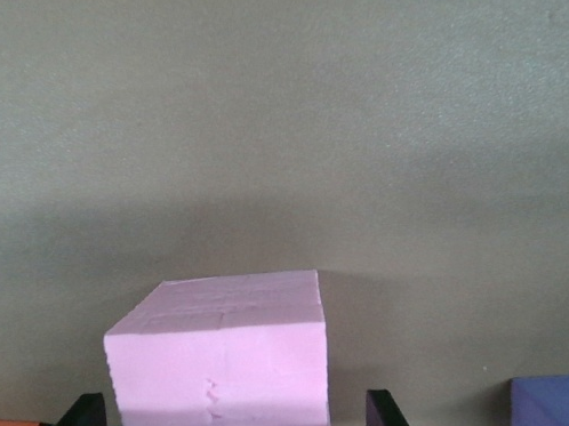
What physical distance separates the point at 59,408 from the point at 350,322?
13.4 cm

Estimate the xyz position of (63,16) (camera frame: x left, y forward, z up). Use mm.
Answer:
(84, 168, 75)

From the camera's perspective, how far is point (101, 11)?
6.58 inches

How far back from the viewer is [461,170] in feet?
0.561

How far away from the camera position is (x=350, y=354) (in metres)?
0.181

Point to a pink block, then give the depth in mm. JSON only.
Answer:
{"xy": [224, 390], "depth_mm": 121}

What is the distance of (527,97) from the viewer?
0.549 ft

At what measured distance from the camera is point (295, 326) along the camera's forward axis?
0.387ft

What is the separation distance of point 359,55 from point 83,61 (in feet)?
0.343

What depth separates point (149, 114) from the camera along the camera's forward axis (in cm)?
17.1

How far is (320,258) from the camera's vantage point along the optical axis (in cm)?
17.6

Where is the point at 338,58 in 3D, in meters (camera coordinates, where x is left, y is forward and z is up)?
(-0.020, 0.168, 0.057)

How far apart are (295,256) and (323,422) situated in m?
0.069

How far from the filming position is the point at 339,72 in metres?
0.168

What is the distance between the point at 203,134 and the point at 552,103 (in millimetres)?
130
